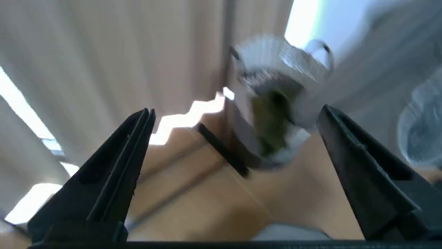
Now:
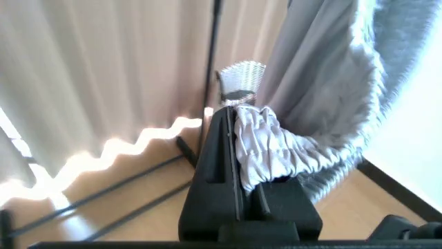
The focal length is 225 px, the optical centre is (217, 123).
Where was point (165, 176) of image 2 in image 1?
[191, 163]
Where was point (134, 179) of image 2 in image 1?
[161, 169]
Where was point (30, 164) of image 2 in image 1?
[61, 163]
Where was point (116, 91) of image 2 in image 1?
[135, 82]
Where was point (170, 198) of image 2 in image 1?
[197, 186]
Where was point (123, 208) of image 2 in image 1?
[155, 197]
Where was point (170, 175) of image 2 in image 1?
[196, 162]
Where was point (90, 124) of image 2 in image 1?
[113, 118]
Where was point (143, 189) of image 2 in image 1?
[172, 178]
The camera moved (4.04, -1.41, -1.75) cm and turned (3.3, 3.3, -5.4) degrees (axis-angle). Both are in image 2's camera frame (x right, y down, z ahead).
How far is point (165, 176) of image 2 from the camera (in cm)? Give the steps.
In image 1: (191, 163)
Lens distortion: small
Corrected for the turn = (191, 163) rotated by (-3.3, -3.3, 5.4) degrees = (173, 174)
Disparity in x = 173 - 165 = 8 px, too small to triangulate
Depth: about 104.2 cm
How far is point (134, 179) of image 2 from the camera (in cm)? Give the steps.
In image 1: (161, 169)
Lens distortion: small
Corrected for the turn = (161, 169) rotated by (-3.3, -3.3, 5.4) degrees = (141, 177)
Disparity in x = 141 - 134 = 7 px, too small to triangulate
Depth: about 100.5 cm
